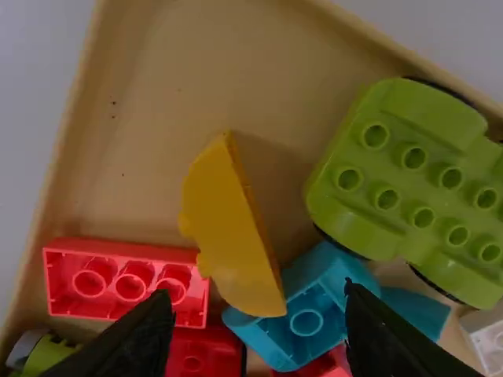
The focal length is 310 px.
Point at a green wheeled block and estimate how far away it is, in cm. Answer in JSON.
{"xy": [409, 172], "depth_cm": 10.2}
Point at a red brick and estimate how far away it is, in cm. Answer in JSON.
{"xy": [130, 275], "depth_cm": 12.1}
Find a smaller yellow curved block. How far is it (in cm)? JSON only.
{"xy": [232, 236], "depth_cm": 9.8}
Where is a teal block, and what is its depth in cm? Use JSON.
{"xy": [314, 313], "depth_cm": 12.3}
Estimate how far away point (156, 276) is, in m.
0.125
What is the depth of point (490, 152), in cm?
10.6
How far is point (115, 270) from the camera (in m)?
0.125
